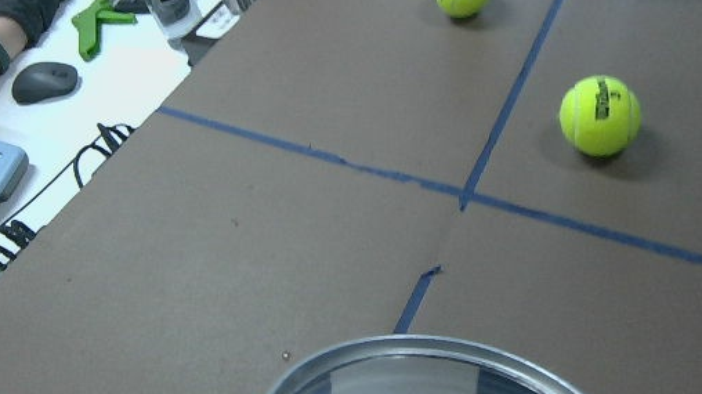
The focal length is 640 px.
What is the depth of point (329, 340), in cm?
51.1
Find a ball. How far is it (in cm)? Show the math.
Location: (600, 116)
Edges: (572, 88), (628, 144)
Size in pixels = √((628 - 572)² + (144 - 88)²) = 79 px
True size ≈ 6.7 cm
Distance from the camera = focal length × true size / size in pixels = 640 × 6.7 / 79 = 54.3 cm
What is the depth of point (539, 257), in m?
0.527
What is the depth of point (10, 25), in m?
1.091
